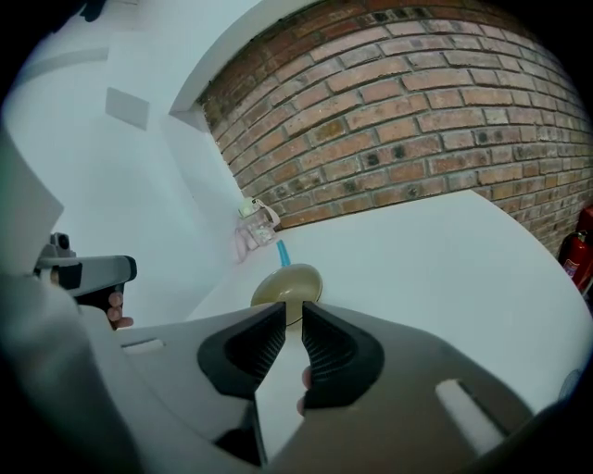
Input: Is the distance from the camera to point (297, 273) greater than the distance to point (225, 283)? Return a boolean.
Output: False
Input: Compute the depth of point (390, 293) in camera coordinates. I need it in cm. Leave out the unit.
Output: 17.3
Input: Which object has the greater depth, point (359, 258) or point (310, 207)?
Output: point (310, 207)
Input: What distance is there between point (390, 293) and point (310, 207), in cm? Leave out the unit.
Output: 38.2
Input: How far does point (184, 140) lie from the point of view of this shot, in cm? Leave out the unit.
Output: 39.0
